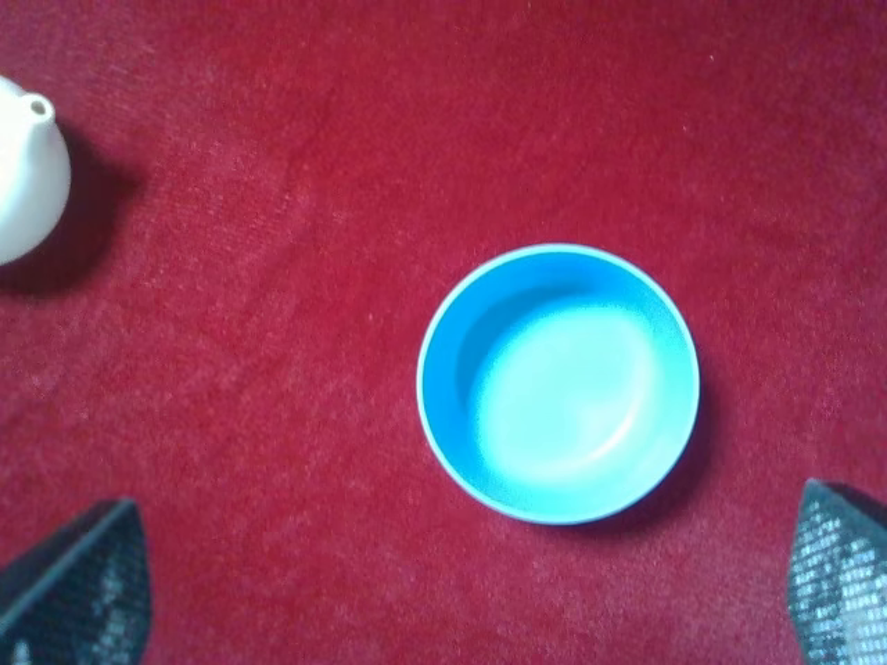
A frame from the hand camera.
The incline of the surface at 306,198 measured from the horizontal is 0°.
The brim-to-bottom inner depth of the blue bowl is 0.053 meters.
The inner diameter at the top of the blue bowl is 0.109 meters.
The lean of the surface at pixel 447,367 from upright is 20°.
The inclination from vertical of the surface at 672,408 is 6°.
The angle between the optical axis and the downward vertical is 1°.
